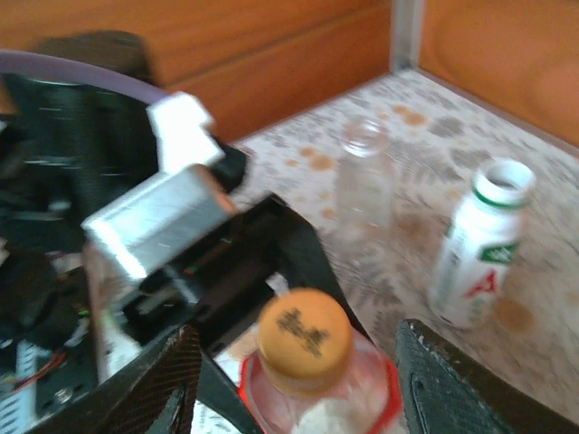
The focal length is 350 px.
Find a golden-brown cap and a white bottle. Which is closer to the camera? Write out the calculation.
Golden-brown cap: at (304, 334), depth ~ 10.1 cm
White bottle: at (487, 226), depth ~ 27.1 cm
Comparison: 10.1 < 27.1
Closer: golden-brown cap
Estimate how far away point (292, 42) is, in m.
0.67
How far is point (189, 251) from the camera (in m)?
0.11
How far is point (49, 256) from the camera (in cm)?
39.0
